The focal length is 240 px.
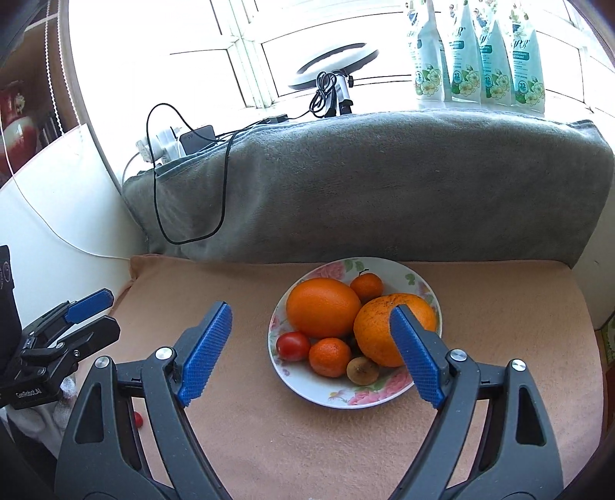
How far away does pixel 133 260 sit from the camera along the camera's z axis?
43.4 cm

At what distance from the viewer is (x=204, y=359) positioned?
7.9 centimetres

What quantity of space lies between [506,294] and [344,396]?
0.708ft

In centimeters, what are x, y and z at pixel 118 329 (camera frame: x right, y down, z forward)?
(-12.8, 5.9, 11.3)

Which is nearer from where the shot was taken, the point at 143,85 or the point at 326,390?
the point at 326,390

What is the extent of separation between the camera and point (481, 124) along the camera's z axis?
5.93 inches

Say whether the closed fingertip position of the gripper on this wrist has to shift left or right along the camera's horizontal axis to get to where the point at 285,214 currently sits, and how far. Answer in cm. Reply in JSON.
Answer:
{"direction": "left", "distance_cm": 2.8}

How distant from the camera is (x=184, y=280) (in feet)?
1.29

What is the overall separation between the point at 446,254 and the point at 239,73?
1.03 meters

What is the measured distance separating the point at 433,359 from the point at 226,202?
0.954ft

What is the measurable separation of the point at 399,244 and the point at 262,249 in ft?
0.58

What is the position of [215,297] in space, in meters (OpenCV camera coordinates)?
(-0.145, 0.085, 0.342)

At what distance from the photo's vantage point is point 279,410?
193 mm

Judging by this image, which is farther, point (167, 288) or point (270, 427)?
point (167, 288)

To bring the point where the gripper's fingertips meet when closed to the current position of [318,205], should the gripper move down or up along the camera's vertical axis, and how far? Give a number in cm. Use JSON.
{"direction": "up", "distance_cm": 7.5}

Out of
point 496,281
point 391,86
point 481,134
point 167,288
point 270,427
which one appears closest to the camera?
point 481,134

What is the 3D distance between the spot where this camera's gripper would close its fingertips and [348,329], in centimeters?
10.3

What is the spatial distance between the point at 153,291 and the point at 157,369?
0.43 meters

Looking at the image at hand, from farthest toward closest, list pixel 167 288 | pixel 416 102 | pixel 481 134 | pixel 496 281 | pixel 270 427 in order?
pixel 167 288 > pixel 416 102 > pixel 496 281 > pixel 270 427 > pixel 481 134

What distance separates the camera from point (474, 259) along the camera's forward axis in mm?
244

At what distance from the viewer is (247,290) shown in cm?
33.6

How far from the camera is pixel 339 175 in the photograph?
222mm

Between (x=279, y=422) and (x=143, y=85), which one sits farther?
(x=143, y=85)

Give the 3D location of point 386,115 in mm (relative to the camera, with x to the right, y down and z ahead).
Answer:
(73, -118, 189)

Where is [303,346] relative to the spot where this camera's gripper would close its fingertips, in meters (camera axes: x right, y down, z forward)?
(-0.006, 0.060, 0.077)

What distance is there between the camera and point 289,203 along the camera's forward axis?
0.25 m

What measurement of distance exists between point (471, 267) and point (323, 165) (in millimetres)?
217
